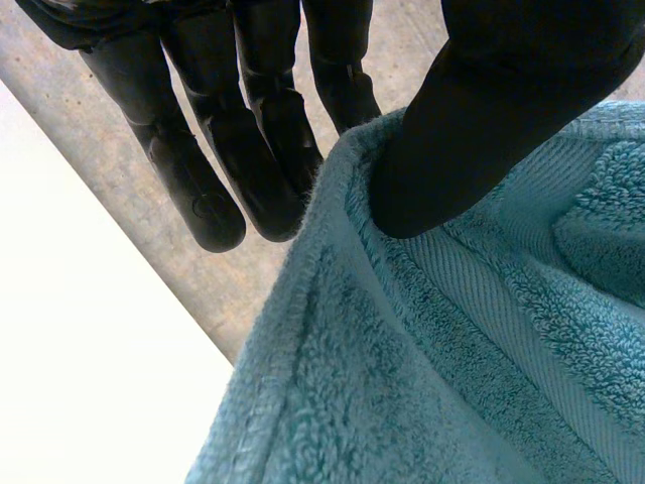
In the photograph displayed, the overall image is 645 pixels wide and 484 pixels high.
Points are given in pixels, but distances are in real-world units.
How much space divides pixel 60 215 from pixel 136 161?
135mm

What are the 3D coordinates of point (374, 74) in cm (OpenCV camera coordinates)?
(7.9, -26.4, 60.8)

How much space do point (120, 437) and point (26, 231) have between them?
13.90 inches

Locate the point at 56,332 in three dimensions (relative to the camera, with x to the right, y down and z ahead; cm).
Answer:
(-40.7, 13.3, 59.8)

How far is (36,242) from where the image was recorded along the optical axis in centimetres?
58.1

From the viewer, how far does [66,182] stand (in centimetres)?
58.7

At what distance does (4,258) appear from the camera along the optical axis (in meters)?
0.569

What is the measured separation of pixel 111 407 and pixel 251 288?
0.952 ft

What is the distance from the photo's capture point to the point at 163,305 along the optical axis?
24.59 inches

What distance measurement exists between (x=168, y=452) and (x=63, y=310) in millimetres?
287

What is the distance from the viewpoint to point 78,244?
0.596 meters

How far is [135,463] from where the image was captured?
2.115 ft

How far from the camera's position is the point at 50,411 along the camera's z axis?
608 mm

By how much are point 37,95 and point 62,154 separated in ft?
0.301

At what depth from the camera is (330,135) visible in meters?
0.621

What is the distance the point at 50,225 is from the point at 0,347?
0.631ft

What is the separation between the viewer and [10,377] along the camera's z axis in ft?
1.927

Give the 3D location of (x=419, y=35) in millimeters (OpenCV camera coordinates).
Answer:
(147, -321, 601)
